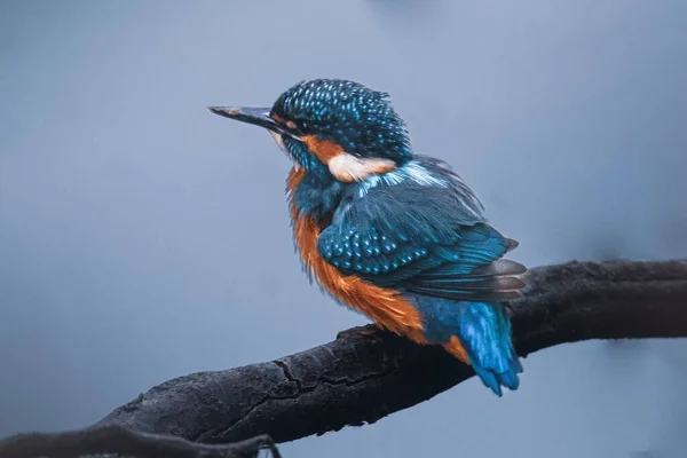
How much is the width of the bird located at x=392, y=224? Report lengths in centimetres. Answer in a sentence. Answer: The estimated width of the bird located at x=392, y=224 is 5.6 centimeters.
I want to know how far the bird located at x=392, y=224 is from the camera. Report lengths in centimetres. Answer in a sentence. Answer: The bird located at x=392, y=224 is at a depth of 38.1 centimeters.
